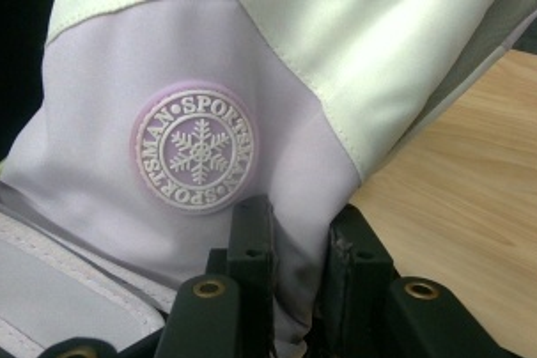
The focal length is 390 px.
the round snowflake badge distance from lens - 9 cm
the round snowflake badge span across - 3 cm
